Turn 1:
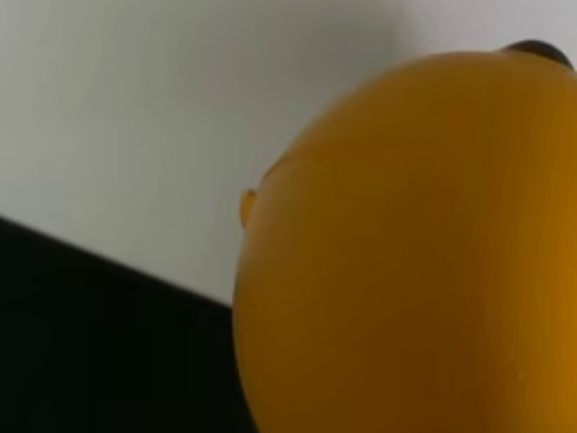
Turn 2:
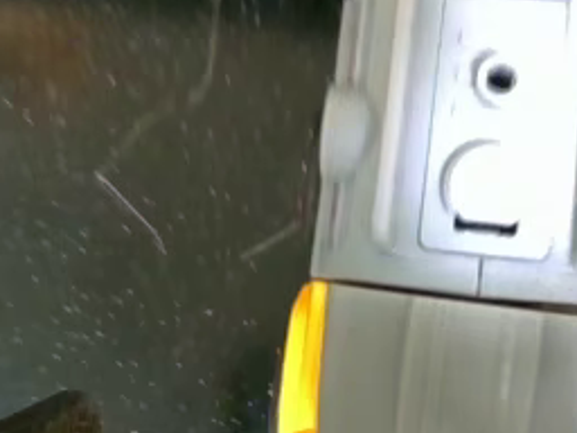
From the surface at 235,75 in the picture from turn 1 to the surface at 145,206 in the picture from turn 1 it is 5.0 centimetres.
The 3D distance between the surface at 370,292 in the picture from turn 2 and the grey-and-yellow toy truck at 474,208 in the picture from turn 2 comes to 1.8 centimetres.
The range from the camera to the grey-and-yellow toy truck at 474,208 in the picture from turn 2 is 9.5 centimetres.
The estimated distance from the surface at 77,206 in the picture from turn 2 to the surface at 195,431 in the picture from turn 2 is 5.7 centimetres.
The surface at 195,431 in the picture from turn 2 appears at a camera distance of 16.4 centimetres.
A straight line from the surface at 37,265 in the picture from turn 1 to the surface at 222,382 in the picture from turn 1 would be 7.2 centimetres long.
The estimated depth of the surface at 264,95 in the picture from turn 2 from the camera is 17.2 centimetres.
